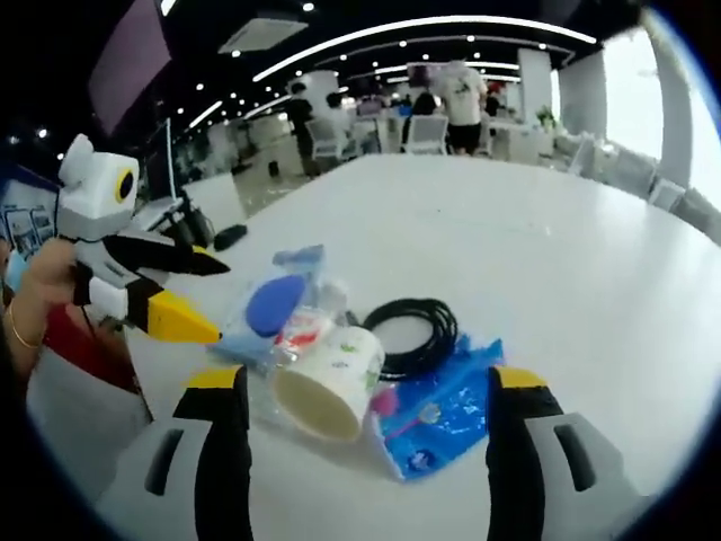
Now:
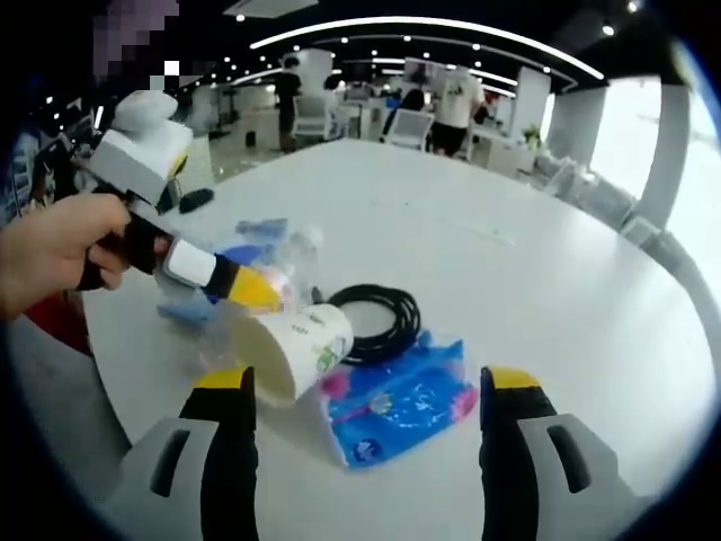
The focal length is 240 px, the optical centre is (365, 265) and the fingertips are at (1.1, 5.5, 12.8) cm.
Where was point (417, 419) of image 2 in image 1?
[467, 424]
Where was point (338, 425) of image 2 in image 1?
[391, 441]
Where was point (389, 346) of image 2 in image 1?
[430, 357]
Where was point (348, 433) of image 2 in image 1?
[401, 447]
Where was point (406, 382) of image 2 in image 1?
[452, 389]
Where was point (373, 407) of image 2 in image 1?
[423, 418]
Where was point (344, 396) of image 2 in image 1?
[393, 412]
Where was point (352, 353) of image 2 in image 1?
[391, 369]
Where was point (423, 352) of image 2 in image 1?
[464, 356]
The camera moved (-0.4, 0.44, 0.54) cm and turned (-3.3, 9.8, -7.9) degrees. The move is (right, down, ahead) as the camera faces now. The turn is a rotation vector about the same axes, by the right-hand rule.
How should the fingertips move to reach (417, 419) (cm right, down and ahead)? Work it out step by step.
Same point in image 1: (467, 424)
Lens distortion: too large to triangulate
Estimated depth ≈ 16.0 cm
Right of the camera ≈ 4.2 cm
Down from the camera ≈ 12.4 cm
From the fingertips = (right, down, depth) - fingertips = (4.2, 12.4, 16.0) - (1.1, 5.5, 12.8) = (3.1, 6.9, 3.2) cm
If I closed now, would that point be between the fingertips? no
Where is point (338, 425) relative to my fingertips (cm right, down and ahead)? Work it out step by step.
Same point in image 1: (391, 441)
Lens distortion: too large to triangulate
Estimated depth ≈ 14.9 cm
Right of the camera ≈ -2.0 cm
Down from the camera ≈ 11.9 cm
From the fingertips = (right, down, depth) - fingertips = (-2.0, 11.9, 14.9) - (1.1, 5.5, 12.8) = (-3.1, 6.4, 2.1) cm
If I closed now, would that point be between the fingertips? no
